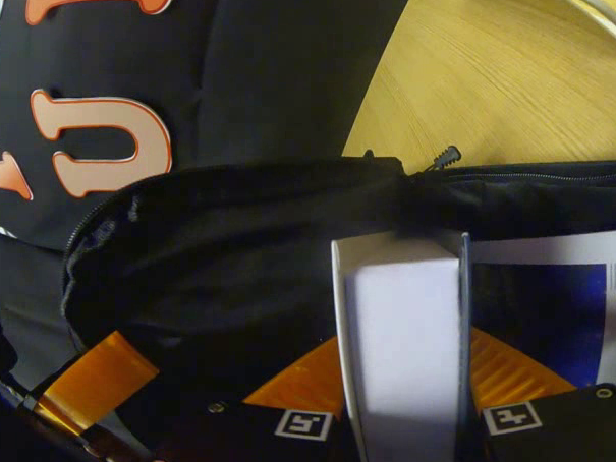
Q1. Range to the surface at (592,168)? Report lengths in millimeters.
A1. 144mm.

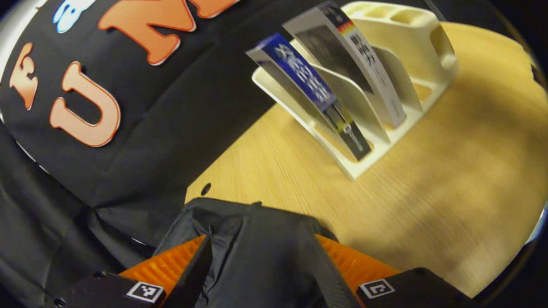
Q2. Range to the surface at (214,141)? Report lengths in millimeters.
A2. 710mm.

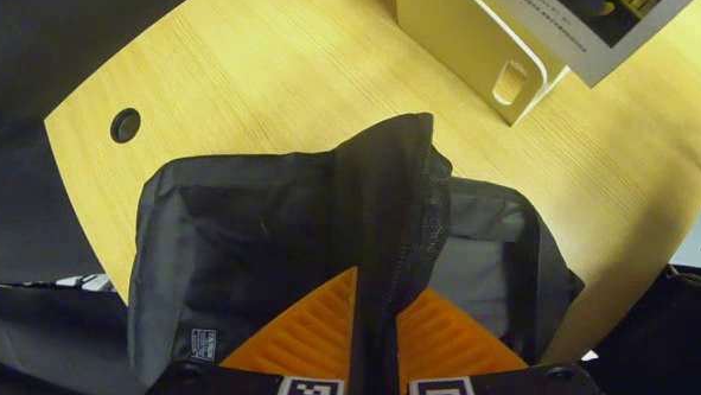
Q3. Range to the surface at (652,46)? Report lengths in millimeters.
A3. 399mm.

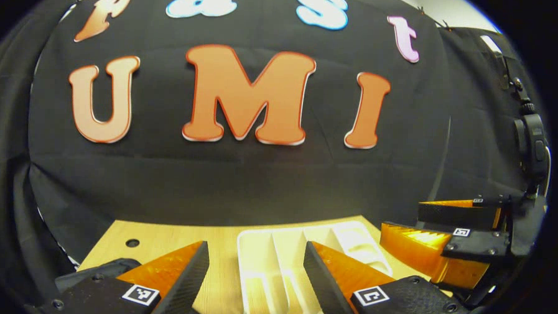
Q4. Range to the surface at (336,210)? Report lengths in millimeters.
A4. 750mm.

